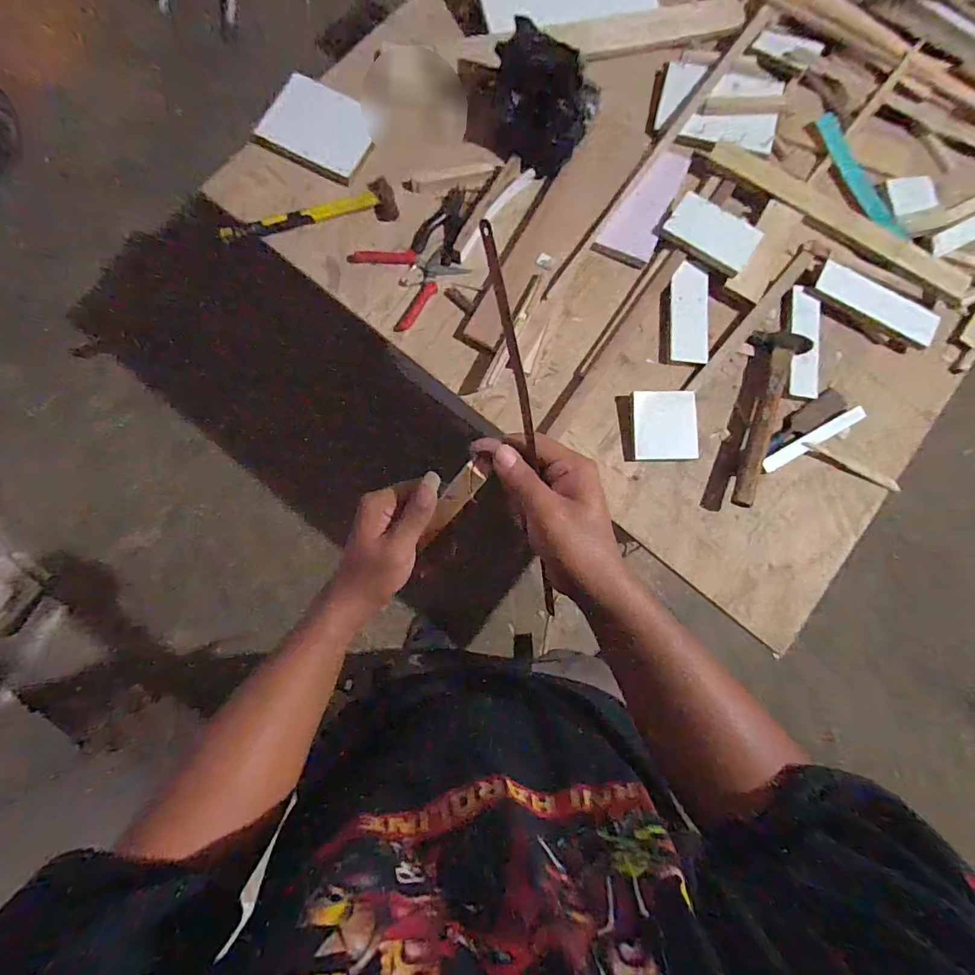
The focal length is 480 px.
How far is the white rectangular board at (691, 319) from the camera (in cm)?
82.6
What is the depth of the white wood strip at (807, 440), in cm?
80.5
